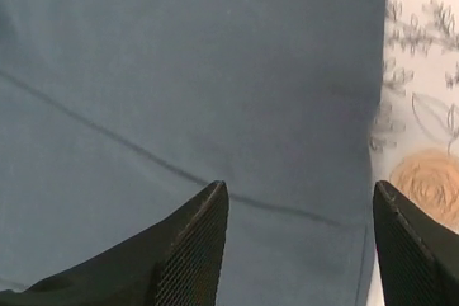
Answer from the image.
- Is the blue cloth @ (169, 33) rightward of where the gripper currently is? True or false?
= False.
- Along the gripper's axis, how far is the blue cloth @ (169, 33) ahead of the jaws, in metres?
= 0.101
